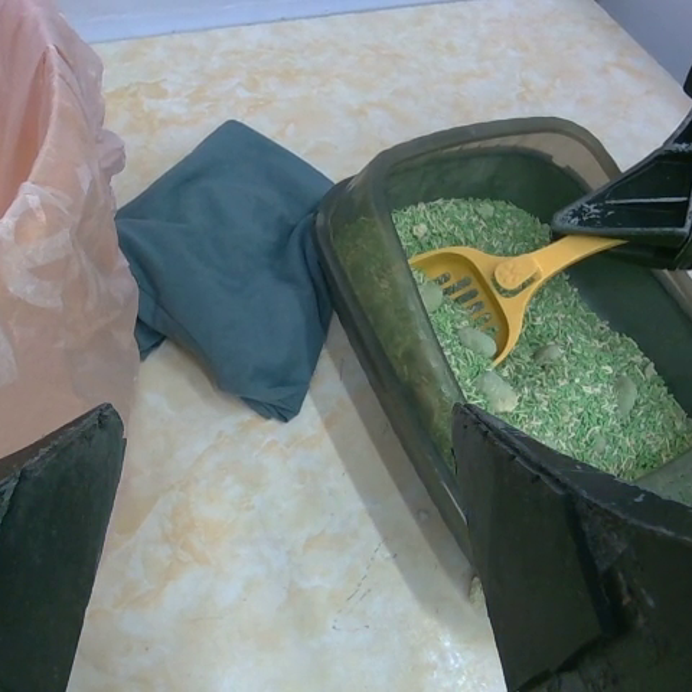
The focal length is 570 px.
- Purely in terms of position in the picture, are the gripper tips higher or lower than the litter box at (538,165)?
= lower
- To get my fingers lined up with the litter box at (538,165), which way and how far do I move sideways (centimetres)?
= 21.1 to the right
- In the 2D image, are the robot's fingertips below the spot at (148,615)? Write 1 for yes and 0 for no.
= 0
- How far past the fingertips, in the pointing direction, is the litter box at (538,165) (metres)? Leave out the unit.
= 0.343
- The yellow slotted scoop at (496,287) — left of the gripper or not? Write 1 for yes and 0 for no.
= 0
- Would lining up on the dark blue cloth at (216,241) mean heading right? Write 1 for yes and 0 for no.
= 0
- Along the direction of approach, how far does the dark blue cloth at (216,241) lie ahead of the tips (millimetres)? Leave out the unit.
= 249
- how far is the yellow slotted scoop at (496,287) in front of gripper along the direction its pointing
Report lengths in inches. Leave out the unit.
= 8.4
